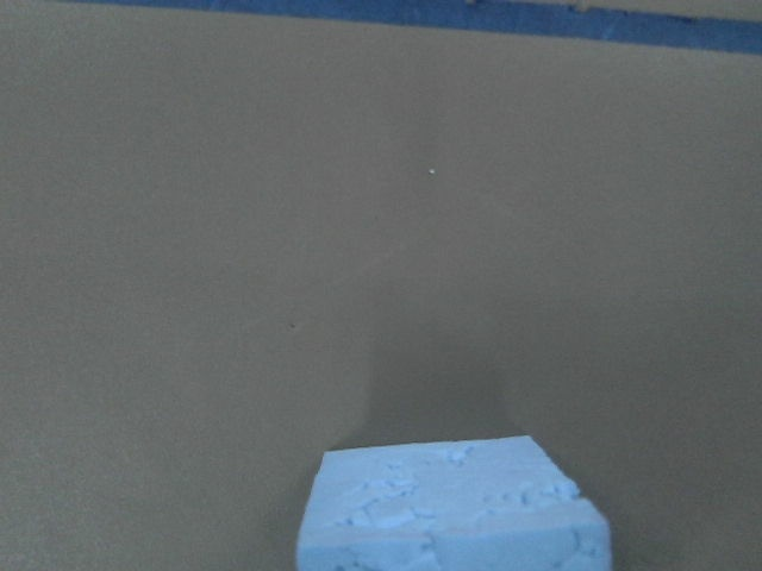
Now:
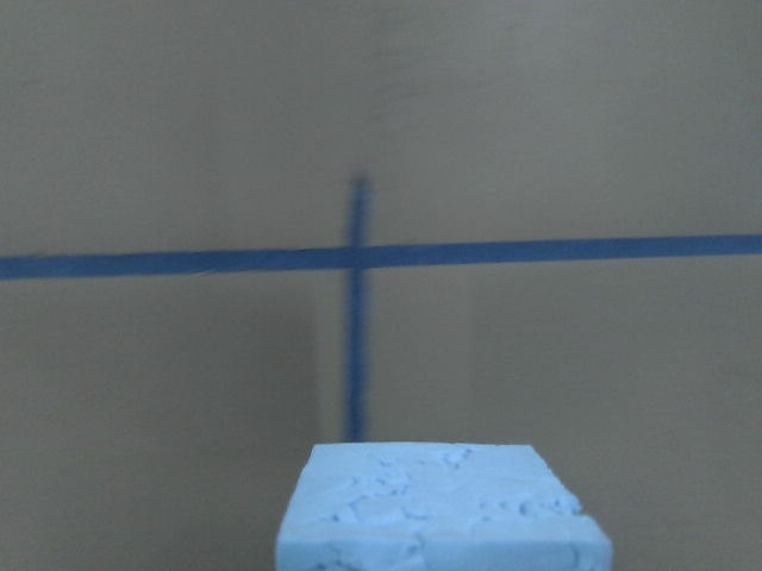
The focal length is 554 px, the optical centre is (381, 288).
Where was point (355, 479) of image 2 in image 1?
moved
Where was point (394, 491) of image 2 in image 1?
moved
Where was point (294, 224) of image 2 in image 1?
out of view
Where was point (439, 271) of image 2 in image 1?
out of view
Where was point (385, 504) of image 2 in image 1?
moved
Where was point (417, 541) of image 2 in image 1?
moved
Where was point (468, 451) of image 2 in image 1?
moved
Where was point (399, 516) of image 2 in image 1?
moved
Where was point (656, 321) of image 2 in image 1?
out of view
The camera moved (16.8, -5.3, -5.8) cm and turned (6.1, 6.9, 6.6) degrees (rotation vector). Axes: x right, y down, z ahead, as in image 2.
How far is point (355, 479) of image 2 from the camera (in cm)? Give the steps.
Same point in image 1: it moved, so can't triangulate
Estimated depth: about 12.8 cm
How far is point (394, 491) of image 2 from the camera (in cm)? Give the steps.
Same point in image 1: it moved, so can't triangulate
Estimated depth: about 12.3 cm
